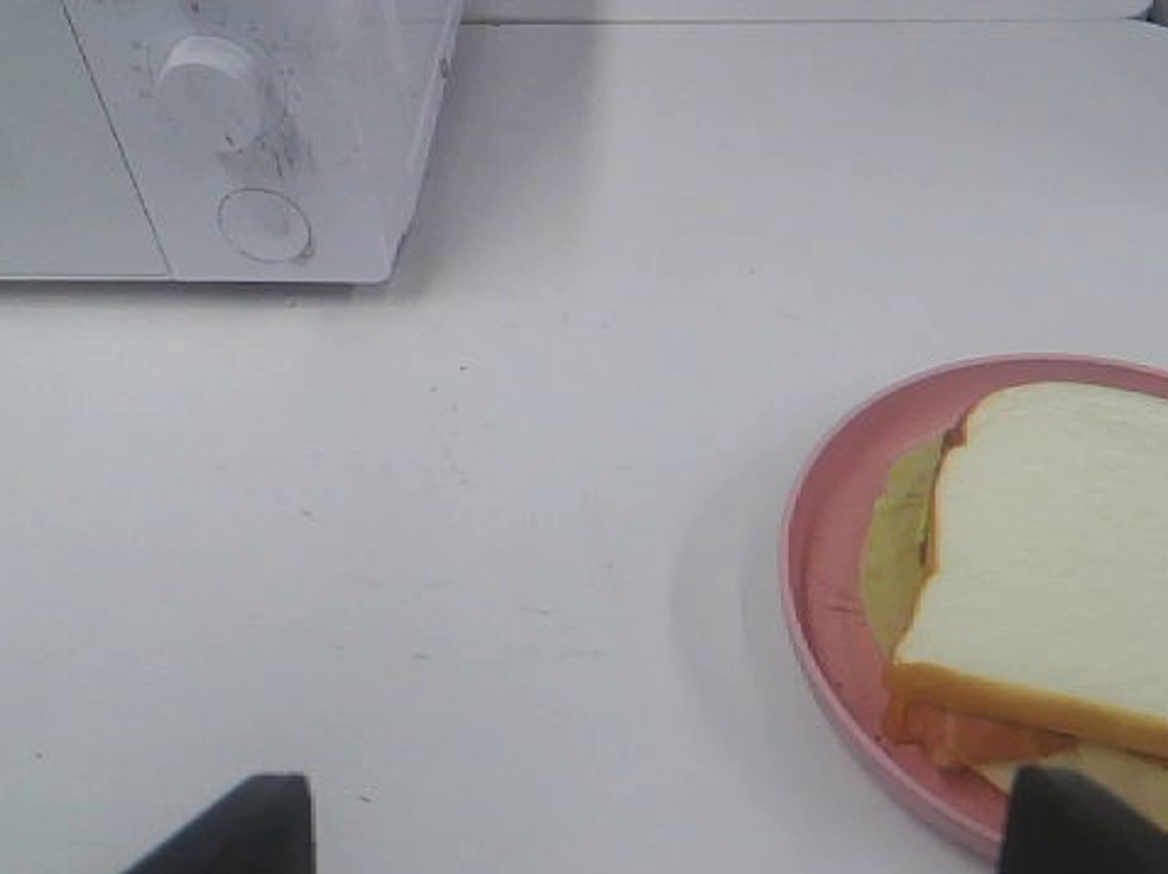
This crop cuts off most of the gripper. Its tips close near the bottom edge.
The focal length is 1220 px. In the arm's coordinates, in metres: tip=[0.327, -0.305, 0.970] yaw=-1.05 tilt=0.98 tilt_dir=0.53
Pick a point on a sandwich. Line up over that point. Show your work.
Sandwich: at (1098, 576)
Going straight down, the gripper lands: below the picture
Gap right in the picture ≈ 0.136 m
Gap up in the picture ≈ 0.162 m
Picture right, in the arm's axes = (cos(yaw), sin(yaw)) = (cos(-1.05), sin(-1.05)) = (0.498, -0.867)
Picture up, in the arm's axes = (-sin(yaw), cos(yaw)) = (0.867, 0.498)
Move = gap right × picture right + gap up × picture up = 0.136 × (0.498, -0.867) + 0.162 × (0.867, 0.498) = (0.208, -0.037) m
Goal = tip + move = (0.327, -0.305) + (0.208, -0.037) = (0.535, -0.342) m
Length of the move = √(0.208² + (-0.037)²) = 0.211 m
Lined up before moving (within 0.02 m)? 0.211 ≥ 0.02, so no
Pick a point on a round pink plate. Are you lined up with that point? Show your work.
Round pink plate: at (828, 525)
Going straight down, the gripper lands: below the picture
Gap right in the picture ≈ 0.063 m
Gap up in the picture ≈ 0.211 m
Picture right, in the arm's axes = (cos(yaw), sin(yaw)) = (cos(-1.05), sin(-1.05)) = (0.498, -0.867)
Picture up, in the arm's axes = (-sin(yaw), cos(yaw)) = (0.867, 0.498)
Move = gap right × picture right + gap up × picture up = 0.063 × (0.498, -0.867) + 0.211 × (0.867, 0.498) = (0.214, 0.050) m
Goal = tip + move = (0.327, -0.305) + (0.214, 0.050) = (0.541, -0.255) m
Length of the move = √(0.214² + 0.050²) = 0.220 m
Lined up (within 0.02 m)? 0.220 ≥ 0.02, so no
